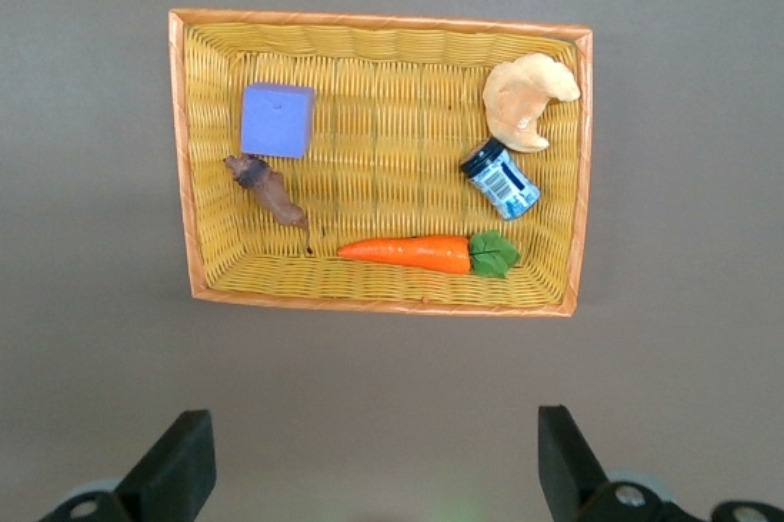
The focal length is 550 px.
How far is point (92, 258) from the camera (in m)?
0.614
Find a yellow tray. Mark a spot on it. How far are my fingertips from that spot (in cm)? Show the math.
Where the fingertips would meet: pixel (378, 415), depth ≈ 16.4 cm
Yellow tray: pixel (383, 298), depth ≈ 56.2 cm
Forward = object depth − fingertip depth = 56.2 − 16.4 = 39.8 cm
Right of the fingertips ≈ -2.1 cm
Down from the fingertips ≈ 2.6 cm
Straight-line distance = √(forward² + right² + down²) = √(39.8² + (-2.1)² + 2.6²) = 39.9 cm
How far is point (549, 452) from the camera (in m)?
0.136
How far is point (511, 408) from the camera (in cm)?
64.2
